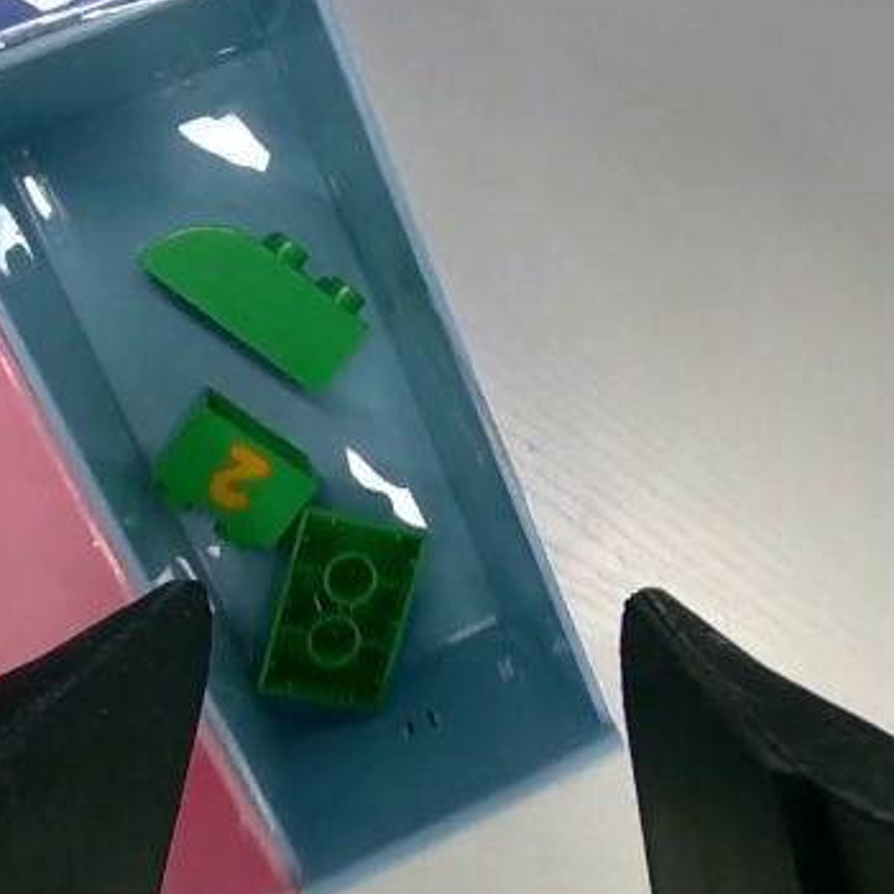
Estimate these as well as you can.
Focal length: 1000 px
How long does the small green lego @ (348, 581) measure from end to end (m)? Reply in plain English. Looks like 0.046 m.
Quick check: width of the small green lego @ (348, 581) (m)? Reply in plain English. Close to 0.030 m.
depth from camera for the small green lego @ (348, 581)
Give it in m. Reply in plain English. About 0.241 m from the camera.
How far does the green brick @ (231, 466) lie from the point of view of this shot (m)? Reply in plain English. Somewhere near 0.220 m.
